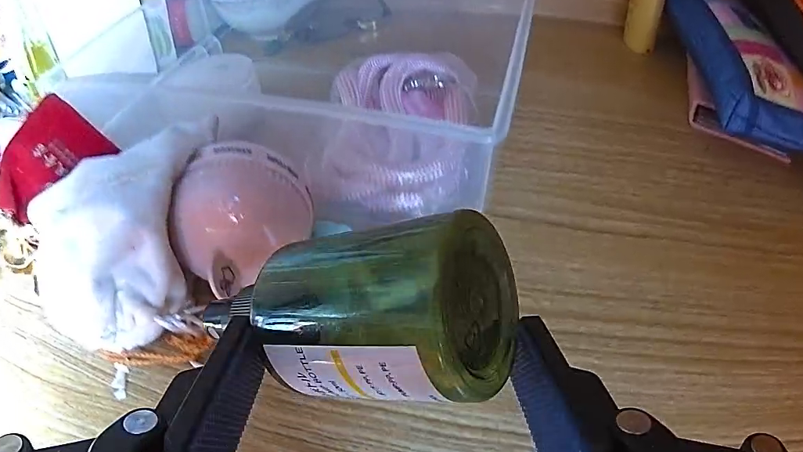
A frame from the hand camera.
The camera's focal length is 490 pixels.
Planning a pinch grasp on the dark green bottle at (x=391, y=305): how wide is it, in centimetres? Around 3.8 centimetres, I'd say.
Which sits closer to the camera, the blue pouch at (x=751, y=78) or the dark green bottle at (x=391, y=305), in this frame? The nearer one is the dark green bottle.
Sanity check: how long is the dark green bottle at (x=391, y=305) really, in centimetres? Estimated 5.9 centimetres.
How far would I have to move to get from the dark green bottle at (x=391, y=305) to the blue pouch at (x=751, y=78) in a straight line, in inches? It comes to 10.0 inches.
